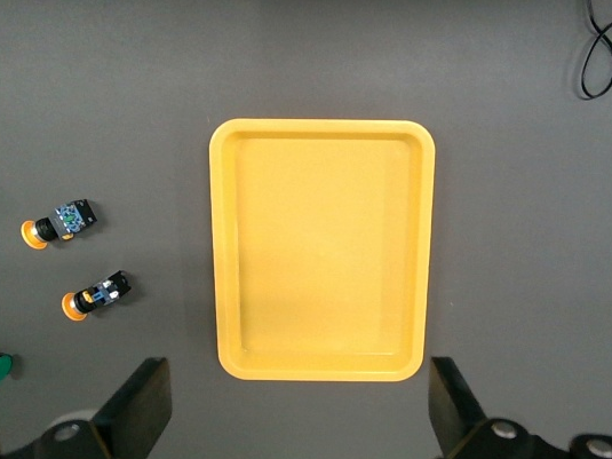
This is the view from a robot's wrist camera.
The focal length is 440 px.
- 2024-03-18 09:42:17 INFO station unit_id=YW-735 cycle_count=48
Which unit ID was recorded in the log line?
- The unit ID recorded was YW-735.
- What's the z-distance of the yellow tray located at x=319, y=251 from the camera? Answer in mm.
- Around 570 mm.
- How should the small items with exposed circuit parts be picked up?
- Gently, by their sides
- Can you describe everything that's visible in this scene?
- An empty yellow tray lies in the middle of a grey surface, with two small dark gadgets with orange round ends to its left. A black cable is in the top right corner and part of a green object shows at the left edge. Two dark gripper parts reach in from the bottom.
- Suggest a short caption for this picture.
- Robot workspace seen from above
- Is distance camera to the spot at x=347, y=453 smaller than 400 mm?
- no
